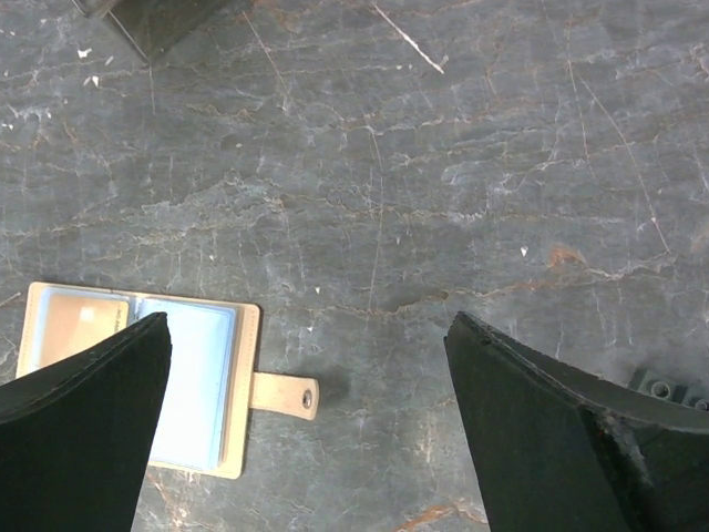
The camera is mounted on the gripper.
> Work out which of the surface at 75,466 and the surface at 208,295 is closer to the camera.
1. the surface at 75,466
2. the surface at 208,295
1. the surface at 75,466
> Quick one: depth of the surface at 615,130?
1. 168 millimetres
2. 294 millimetres
2. 294 millimetres
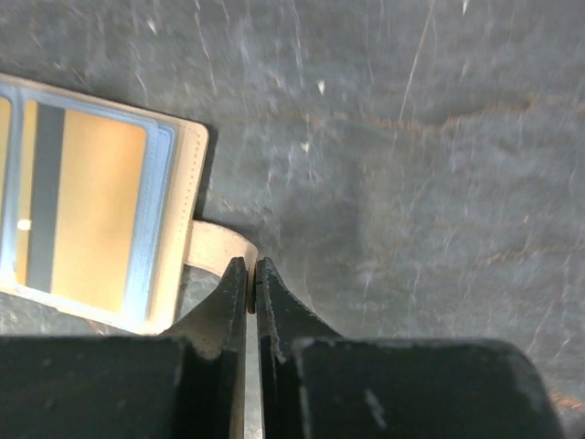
> Quick one: depth of the surface at 556,106?
1. 154 millimetres
2. 38 millimetres
3. 77 millimetres
4. 19 millimetres
1. 154 millimetres
